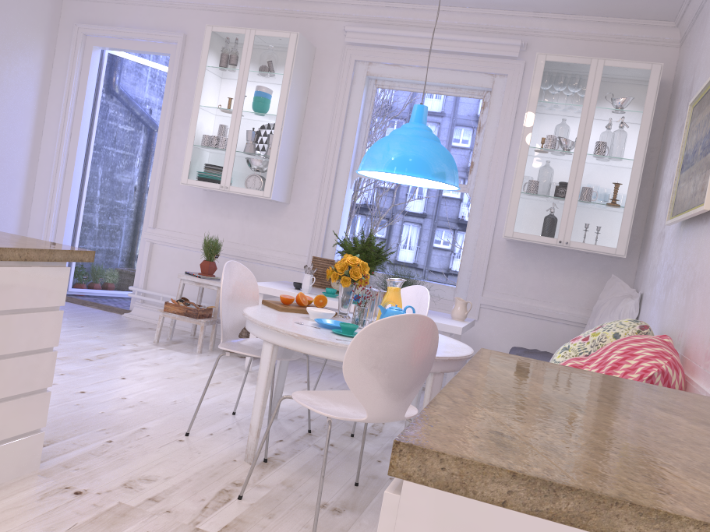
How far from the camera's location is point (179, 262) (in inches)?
239

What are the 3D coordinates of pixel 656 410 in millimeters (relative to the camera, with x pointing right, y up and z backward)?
(595, -284, -1379)

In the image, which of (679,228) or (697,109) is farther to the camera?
(679,228)

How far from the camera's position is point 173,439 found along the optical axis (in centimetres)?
318

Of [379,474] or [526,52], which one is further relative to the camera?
[526,52]

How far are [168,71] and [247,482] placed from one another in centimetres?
453

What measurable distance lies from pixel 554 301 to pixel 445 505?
4.56m

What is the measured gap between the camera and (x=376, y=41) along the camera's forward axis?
547 centimetres

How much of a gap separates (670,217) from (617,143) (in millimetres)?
1402

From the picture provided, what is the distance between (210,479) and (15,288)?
42.5 inches

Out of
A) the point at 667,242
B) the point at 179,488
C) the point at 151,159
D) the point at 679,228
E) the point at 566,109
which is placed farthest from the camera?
the point at 151,159

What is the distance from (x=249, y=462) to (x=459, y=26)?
3.81 m

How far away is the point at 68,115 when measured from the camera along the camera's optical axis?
6.38 metres

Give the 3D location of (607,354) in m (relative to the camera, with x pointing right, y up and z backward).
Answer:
(0.96, -0.34, -2.66)

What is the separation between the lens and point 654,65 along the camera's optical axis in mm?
4635

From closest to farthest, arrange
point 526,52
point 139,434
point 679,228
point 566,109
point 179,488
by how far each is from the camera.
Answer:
point 179,488 < point 139,434 < point 679,228 < point 566,109 < point 526,52

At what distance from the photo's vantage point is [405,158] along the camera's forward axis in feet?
11.4

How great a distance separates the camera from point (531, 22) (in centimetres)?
522

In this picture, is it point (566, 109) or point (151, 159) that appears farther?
point (151, 159)

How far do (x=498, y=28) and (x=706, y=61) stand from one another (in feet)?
6.32

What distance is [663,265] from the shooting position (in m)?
3.82

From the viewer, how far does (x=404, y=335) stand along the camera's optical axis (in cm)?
242

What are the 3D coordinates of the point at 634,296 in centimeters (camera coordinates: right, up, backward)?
(187, -20, -468)
